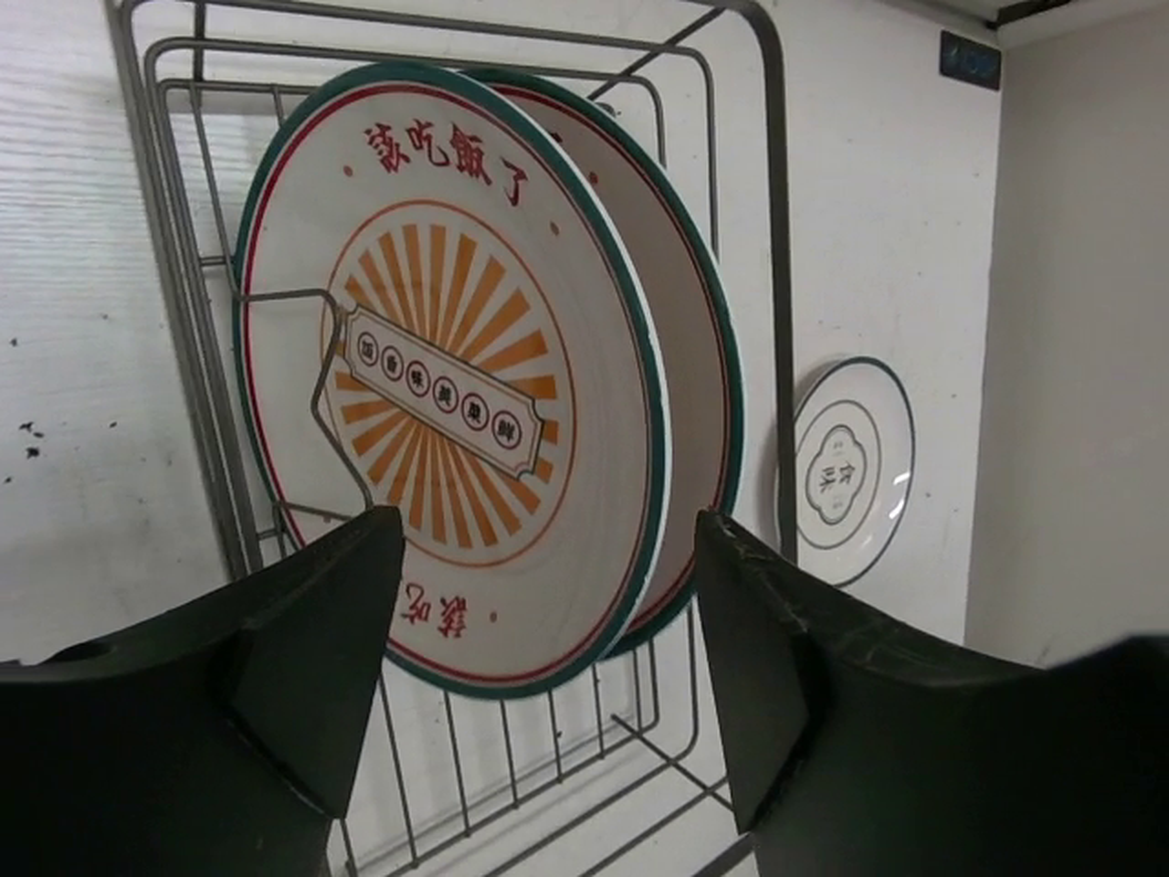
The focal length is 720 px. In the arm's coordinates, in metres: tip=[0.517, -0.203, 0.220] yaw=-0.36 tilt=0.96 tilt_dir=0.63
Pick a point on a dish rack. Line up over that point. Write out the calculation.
Dish rack: at (212, 72)
Where the gripper would land: (290, 441)
Offset right in the picture ~ -0.017 m
Offset up in the picture ~ 0.144 m
Picture right, in the arm's axes = (cos(yaw), sin(yaw)) = (cos(-0.36), sin(-0.36)) = (0.936, -0.352)
Picture up, in the arm's axes = (-sin(yaw), cos(yaw)) = (0.352, 0.936)
Move = offset right * picture right + offset up * picture up = -0.017 * (0.936, -0.352) + 0.144 * (0.352, 0.936) = (0.035, 0.141) m
Target = tip + move = (0.517, -0.203) + (0.035, 0.141) = (0.552, -0.062) m
Length of the move = sqrt(0.035**2 + 0.141**2) = 0.145 m
Lined up already (within 0.02 m)? 0.145 >= 0.02, so no
